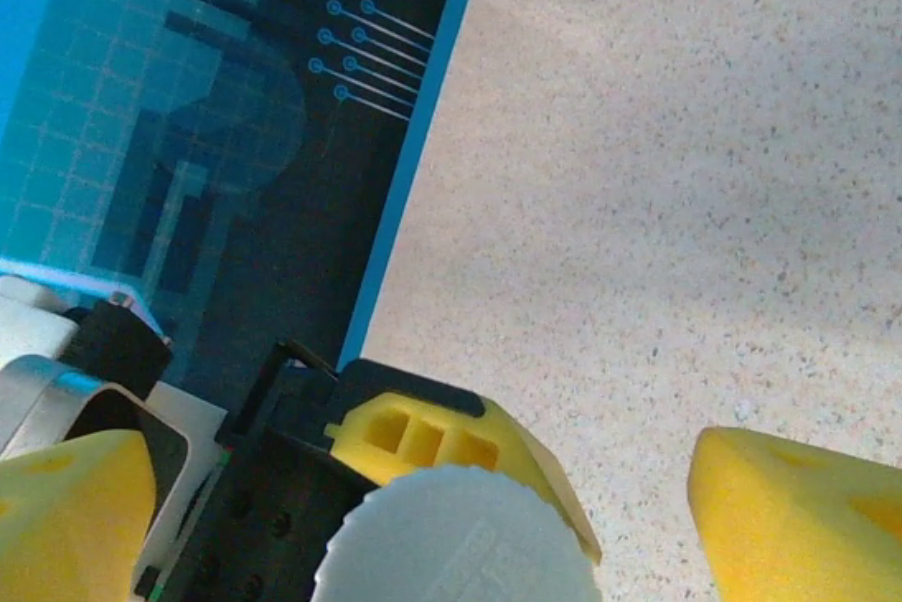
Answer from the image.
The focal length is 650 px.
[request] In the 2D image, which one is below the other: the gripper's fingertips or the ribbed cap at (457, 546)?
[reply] The ribbed cap at (457, 546)
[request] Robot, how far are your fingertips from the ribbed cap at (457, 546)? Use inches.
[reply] About 0.5 in
